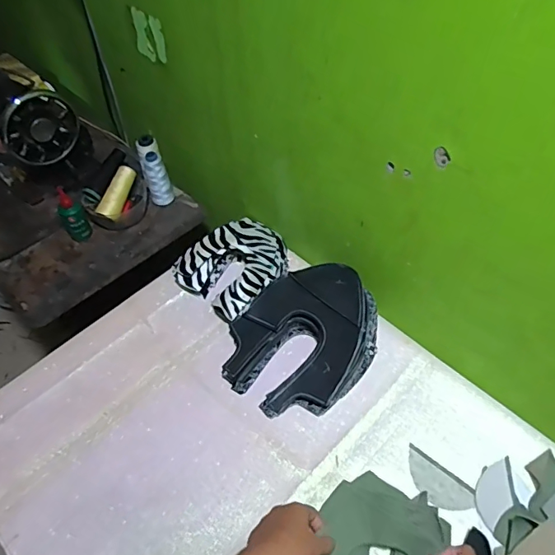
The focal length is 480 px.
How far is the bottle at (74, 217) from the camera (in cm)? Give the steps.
Edge pixels: (57, 188), (87, 240)
Physical size ≈ 11.0 cm
Size in the image = √((87 - 57)² + (240 - 188)²) = 60 px
Depth = focal length · physical size / size in the image = 480 · 11.0 / 60 = 88.0 cm
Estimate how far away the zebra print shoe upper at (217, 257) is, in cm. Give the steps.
Edge pixels: (194, 295), (269, 227)
Physical size ≈ 17.2 cm
Size in the image = √((269 - 194)² + (295 - 227)²) = 101 px
Depth = focal length · physical size / size in the image = 480 · 17.2 / 101 = 81.7 cm
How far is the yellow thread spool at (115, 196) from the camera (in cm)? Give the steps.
Edge pixels: (132, 168), (105, 217)
Physical size ≈ 10.8 cm
Size in the image = √((132 - 105)² + (217 - 168)²) = 56 px
Depth = focal length · physical size / size in the image = 480 · 10.8 / 56 = 92.6 cm
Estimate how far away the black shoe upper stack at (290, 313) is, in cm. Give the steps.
Edge pixels: (229, 328), (377, 328)
Physical size ≈ 22.5 cm
Size in the image = 377 - 229 = 148 px
Depth = focal length · physical size / size in the image = 480 · 22.5 / 148 = 73.0 cm
